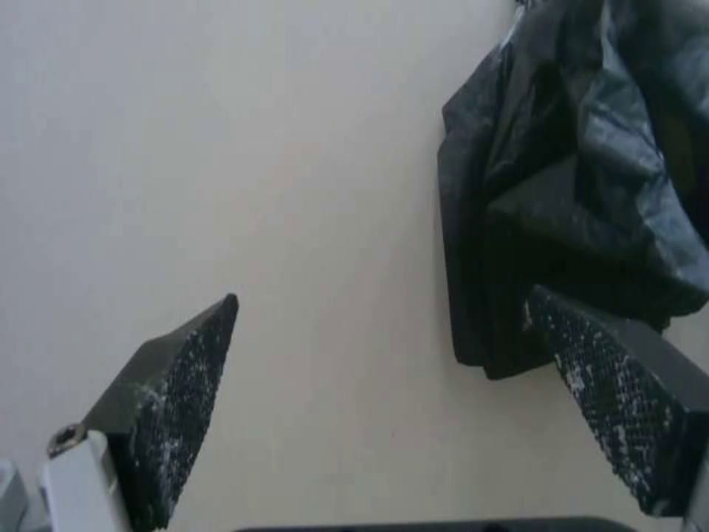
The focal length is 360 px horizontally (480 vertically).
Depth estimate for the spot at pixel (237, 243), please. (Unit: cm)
approx. 49.5 centimetres
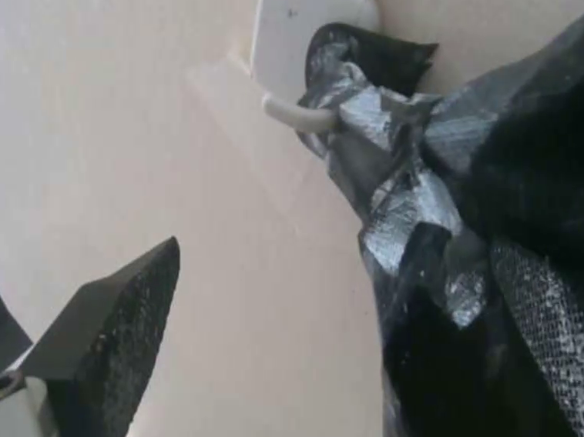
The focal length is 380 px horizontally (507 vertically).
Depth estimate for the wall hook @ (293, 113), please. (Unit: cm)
approx. 13.3 centimetres
